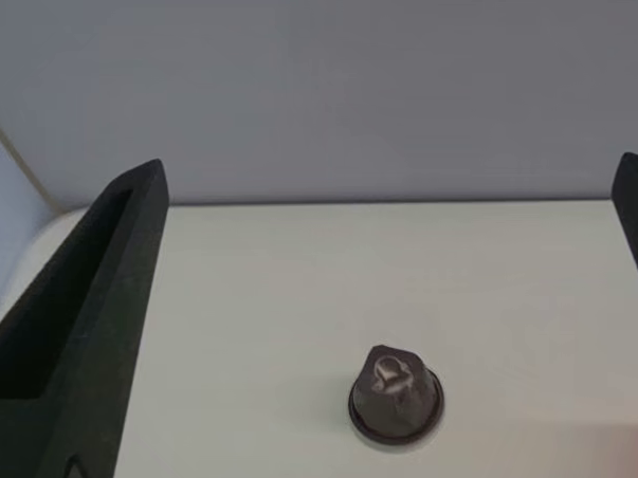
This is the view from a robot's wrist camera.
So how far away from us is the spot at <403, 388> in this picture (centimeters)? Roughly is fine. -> 26 centimeters
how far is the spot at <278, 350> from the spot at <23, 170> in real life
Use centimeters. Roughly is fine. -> 16 centimeters
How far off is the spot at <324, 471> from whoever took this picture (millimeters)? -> 264 millimeters
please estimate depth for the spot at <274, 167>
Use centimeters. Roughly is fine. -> 32 centimeters
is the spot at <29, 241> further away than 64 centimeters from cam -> No
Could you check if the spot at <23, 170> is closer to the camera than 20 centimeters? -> No
